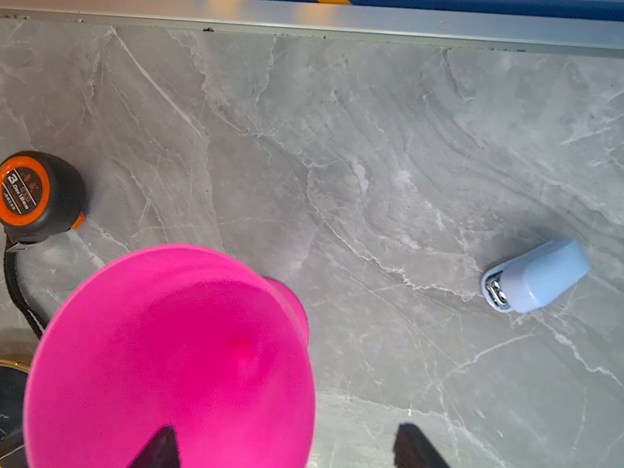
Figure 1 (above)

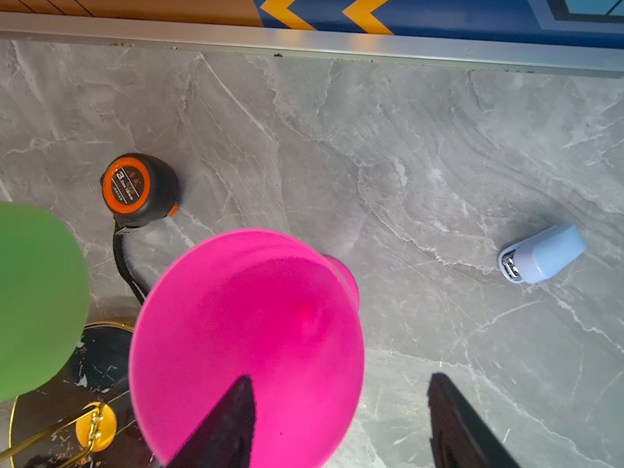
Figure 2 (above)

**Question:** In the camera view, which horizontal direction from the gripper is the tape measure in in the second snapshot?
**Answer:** left

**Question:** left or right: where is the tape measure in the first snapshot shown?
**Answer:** left

